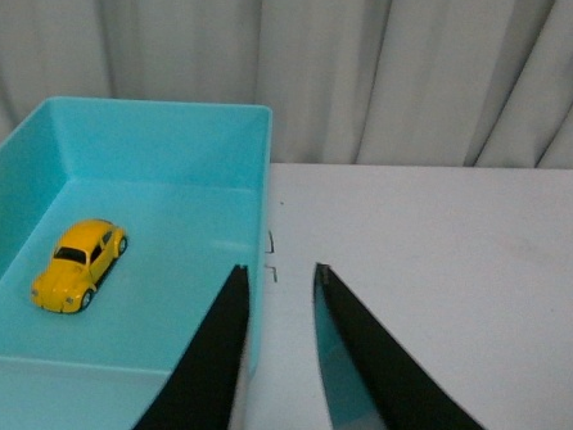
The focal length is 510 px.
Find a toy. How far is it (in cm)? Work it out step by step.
Location: (88, 249)
Edges: (48, 310), (107, 222)
Span in pixels = √((107 − 48)² + (310 − 222)²) = 106 px
Real span ≈ 8.7 cm
Depth = focal length × real span / span in pixels = 510 × 8.7 / 106 = 41.9 cm
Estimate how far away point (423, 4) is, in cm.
49.7
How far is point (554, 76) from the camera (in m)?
0.542
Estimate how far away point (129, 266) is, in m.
0.464
